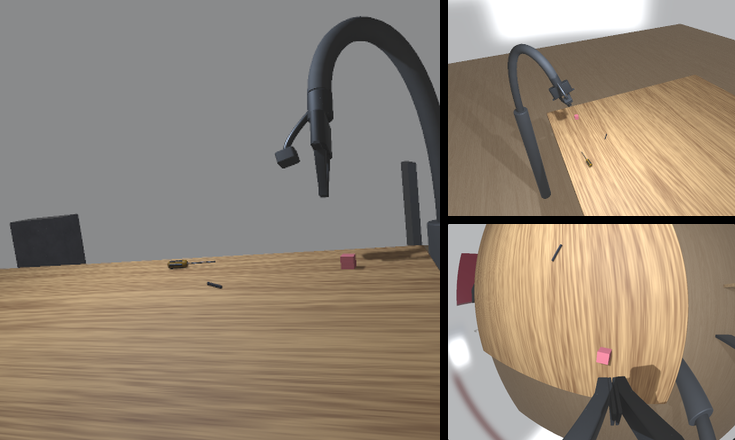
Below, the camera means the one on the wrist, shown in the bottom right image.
[request] Tell me which way, left or right, the TCP should go for the driver bit.
[reply] Left for the driver bit.
[request] Do you know how far the fingertips are from the block?
[reply] Distance is 11.5 centimeters.
[request] How far ahead of the fingertips is the driver bit, measured along the gripper's pointing direction?
[reply] Roughly 16.3 centimeters ahead of the tips.
